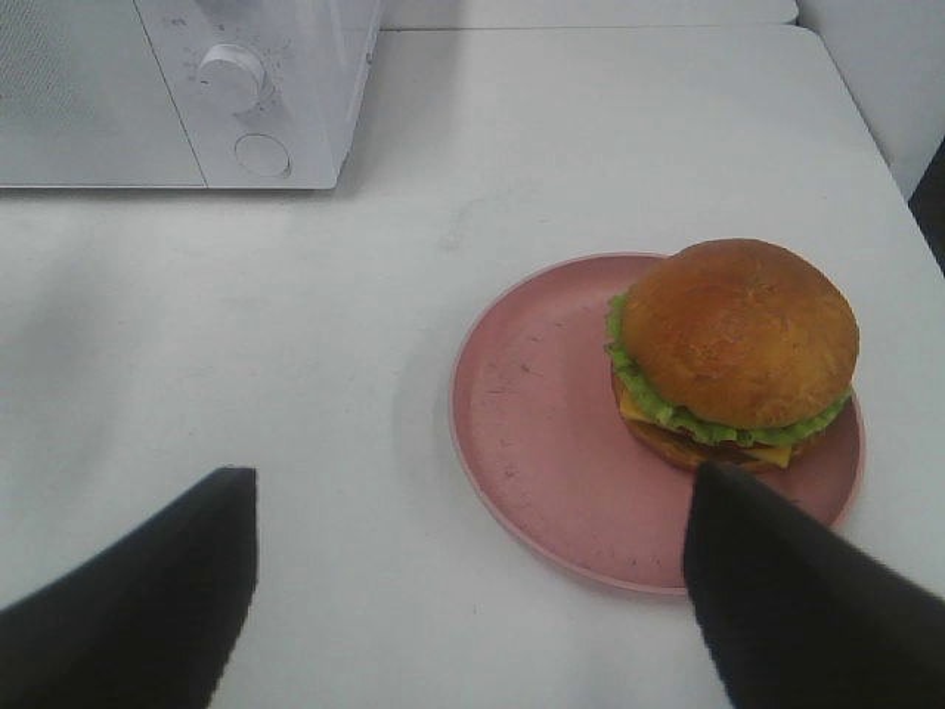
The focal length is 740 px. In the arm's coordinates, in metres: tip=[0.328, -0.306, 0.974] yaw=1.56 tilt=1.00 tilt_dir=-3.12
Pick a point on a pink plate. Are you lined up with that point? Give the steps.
Pink plate: at (538, 429)
Where the gripper would land, going straight down: below the image
Offset right in the image: about 0.033 m
Offset up in the image: about 0.146 m
Image right, in the arm's axes = (cos(yaw), sin(yaw)) = (cos(1.56), sin(1.56)) = (0.011, 1.000)
Image up, in the arm's axes = (-sin(yaw), cos(yaw)) = (-1.000, 0.011)
Move = offset right * image right + offset up * image up = 0.033 * (0.011, 1.000) + 0.146 * (-1.000, 0.011) = (-0.146, 0.035) m
Goal = tip + move = (0.328, -0.306) + (-0.146, 0.035) = (0.182, -0.271) m
Length of the move = sqrt((-0.146)^2 + 0.035^2) = 0.150 m
Lined up (within 0.02 m)? 0.150 >= 0.02, so no
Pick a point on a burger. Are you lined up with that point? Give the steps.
Burger: at (736, 352)
Where the gripper would land, going straight down: below the image
Offset right in the image: about 0.114 m
Offset up in the image: about 0.135 m
Image right, in the arm's axes = (cos(yaw), sin(yaw)) = (cos(1.56), sin(1.56)) = (0.011, 1.000)
Image up, in the arm's axes = (-sin(yaw), cos(yaw)) = (-1.000, 0.011)
Move = offset right * image right + offset up * image up = 0.114 * (0.011, 1.000) + 0.135 * (-1.000, 0.011) = (-0.134, 0.115) m
Goal = tip + move = (0.328, -0.306) + (-0.134, 0.115) = (0.194, -0.191) m
Length of the move = sqrt((-0.134)^2 + 0.115^2) = 0.177 m
Lined up (within 0.02 m)? 0.177 >= 0.02, so no
